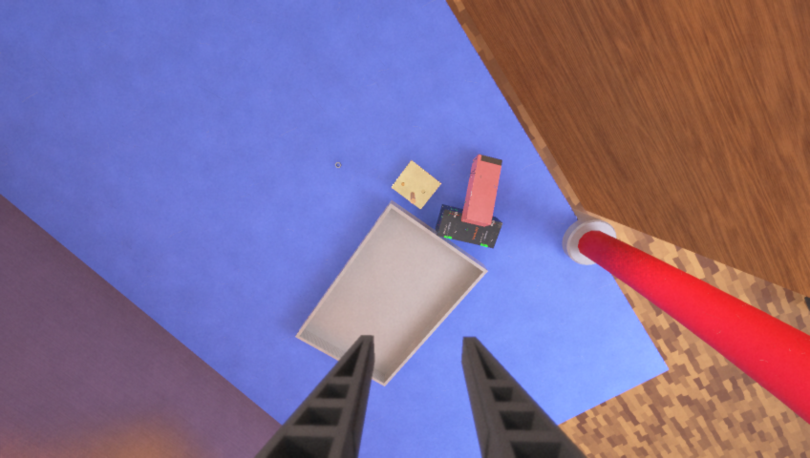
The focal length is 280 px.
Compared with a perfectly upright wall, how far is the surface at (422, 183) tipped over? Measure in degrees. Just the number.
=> 89
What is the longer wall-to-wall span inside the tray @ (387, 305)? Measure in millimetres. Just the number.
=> 331
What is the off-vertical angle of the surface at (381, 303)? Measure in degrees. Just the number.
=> 90
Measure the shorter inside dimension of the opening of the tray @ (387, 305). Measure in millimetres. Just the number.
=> 210
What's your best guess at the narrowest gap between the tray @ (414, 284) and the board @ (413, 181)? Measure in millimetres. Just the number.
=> 19
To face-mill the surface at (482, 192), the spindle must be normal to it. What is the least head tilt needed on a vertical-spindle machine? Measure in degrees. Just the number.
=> 24
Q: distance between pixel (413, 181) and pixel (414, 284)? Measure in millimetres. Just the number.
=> 207
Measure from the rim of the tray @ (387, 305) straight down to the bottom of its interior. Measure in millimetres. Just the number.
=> 25
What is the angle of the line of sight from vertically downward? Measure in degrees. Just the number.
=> 18
